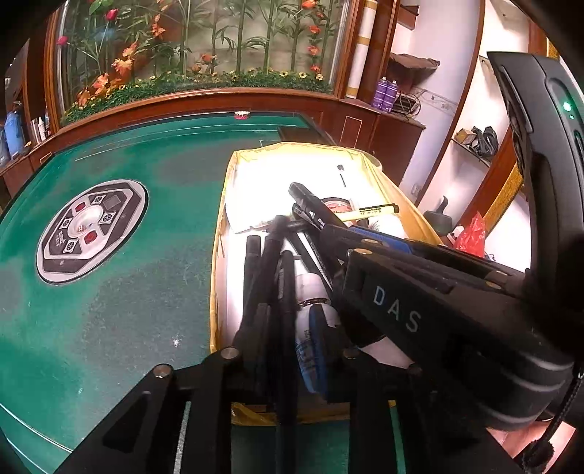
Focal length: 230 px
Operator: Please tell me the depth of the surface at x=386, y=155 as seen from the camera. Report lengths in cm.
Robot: 127.9 cm.
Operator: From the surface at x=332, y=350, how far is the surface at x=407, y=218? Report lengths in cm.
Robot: 18.9 cm.
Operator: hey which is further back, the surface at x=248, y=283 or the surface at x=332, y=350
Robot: The surface at x=248, y=283.
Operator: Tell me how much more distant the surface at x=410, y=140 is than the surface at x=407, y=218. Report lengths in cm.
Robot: 98.9 cm.
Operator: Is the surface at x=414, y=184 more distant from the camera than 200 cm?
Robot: No.
